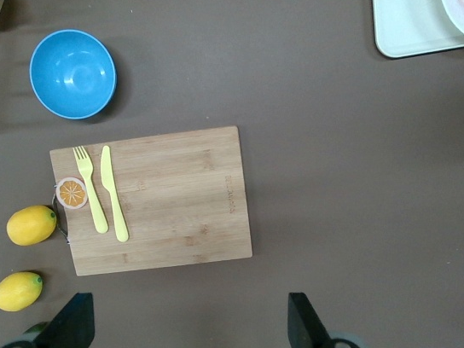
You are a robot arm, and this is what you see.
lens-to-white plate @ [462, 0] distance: 52.8cm.
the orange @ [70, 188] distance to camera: 57.8cm.
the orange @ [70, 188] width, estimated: 5.4cm.
